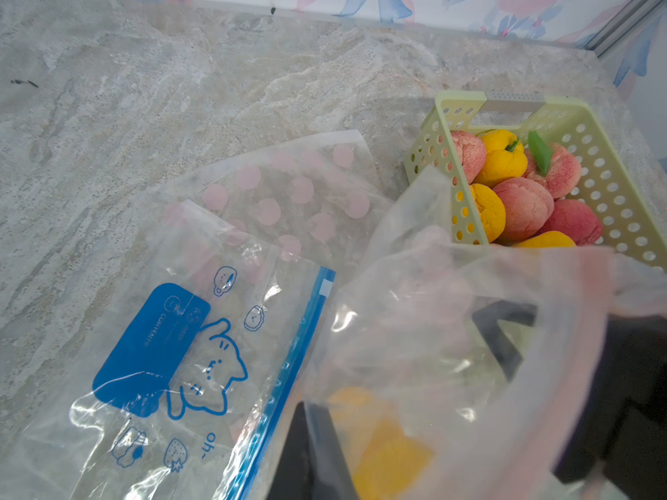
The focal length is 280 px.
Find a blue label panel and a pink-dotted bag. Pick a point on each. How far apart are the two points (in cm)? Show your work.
Blue label panel: pixel (152, 346), depth ≈ 21.8 cm
Pink-dotted bag: pixel (286, 191), depth ≈ 29.4 cm
Difference in the image plane ≈ 16.1 cm
Depth difference = 29.4 - 21.8 = 7.6 cm
Total distance = √(difference in the image plane² + depth difference²) = √(16.1² + 7.6²) = 17.8 cm
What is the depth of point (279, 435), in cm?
22.6
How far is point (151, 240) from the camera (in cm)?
25.2
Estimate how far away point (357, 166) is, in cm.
32.6
